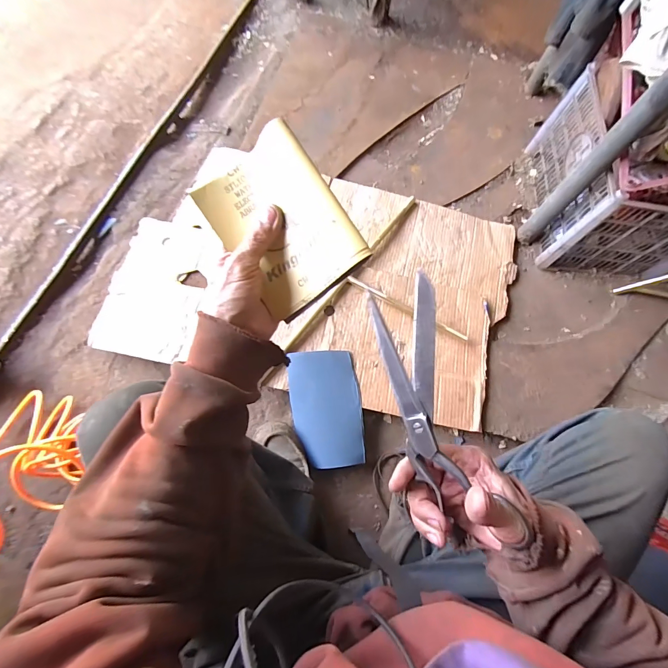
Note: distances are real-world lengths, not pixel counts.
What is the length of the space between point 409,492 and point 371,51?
3.894 ft

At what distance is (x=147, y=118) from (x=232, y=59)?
303mm

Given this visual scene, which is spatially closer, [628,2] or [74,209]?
[628,2]

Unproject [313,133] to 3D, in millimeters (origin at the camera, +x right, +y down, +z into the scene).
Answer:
(-53, -531, 933)

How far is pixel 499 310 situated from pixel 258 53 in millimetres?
986

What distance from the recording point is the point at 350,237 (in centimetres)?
28.6

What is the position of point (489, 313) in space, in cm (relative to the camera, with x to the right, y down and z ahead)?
(35.1, -4.7, 79.5)

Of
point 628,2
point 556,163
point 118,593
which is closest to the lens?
point 118,593

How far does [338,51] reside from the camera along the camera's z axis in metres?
1.010

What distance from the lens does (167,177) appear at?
862 mm

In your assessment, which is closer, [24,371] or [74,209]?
[24,371]

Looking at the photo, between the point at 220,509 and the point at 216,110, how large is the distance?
1.024m

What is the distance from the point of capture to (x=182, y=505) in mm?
273

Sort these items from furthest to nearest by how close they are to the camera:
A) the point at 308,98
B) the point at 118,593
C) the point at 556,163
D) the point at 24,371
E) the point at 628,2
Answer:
the point at 308,98
the point at 556,163
the point at 24,371
the point at 628,2
the point at 118,593

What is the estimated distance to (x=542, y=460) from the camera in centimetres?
45.4

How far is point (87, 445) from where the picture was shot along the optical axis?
316 mm

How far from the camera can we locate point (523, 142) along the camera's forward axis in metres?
0.952

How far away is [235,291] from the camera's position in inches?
11.50

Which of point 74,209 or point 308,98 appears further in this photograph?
point 308,98

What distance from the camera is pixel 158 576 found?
250mm

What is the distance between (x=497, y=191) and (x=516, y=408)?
558 mm

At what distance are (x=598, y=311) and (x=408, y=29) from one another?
985 mm

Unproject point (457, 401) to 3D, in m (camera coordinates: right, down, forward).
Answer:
(0.253, 0.137, 0.721)
